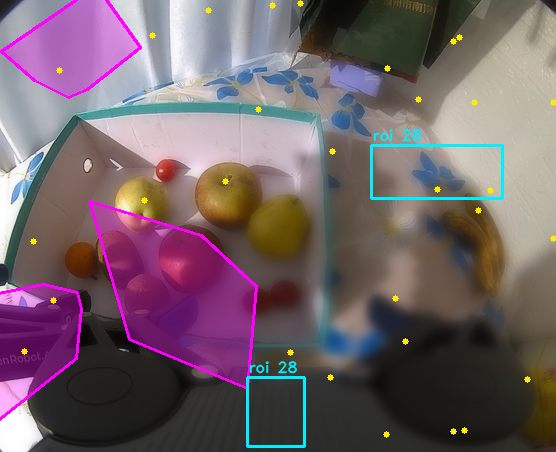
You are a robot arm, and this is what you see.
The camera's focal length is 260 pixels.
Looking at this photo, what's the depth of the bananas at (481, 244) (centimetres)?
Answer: 29 cm
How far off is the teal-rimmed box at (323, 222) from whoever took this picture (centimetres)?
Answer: 20 cm
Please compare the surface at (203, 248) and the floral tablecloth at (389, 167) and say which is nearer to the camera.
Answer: the surface at (203, 248)
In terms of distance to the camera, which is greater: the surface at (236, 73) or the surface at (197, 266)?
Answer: the surface at (236, 73)
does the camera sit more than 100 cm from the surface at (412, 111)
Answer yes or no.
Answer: no
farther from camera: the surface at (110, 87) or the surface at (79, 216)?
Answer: the surface at (110, 87)
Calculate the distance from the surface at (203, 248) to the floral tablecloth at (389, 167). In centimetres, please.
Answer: 29 cm
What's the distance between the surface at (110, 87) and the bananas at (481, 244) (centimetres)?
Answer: 66 cm
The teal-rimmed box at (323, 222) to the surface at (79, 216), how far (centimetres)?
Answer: 30 cm
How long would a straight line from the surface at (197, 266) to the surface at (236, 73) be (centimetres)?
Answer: 39 cm
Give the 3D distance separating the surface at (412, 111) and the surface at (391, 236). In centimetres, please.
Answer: 29 cm
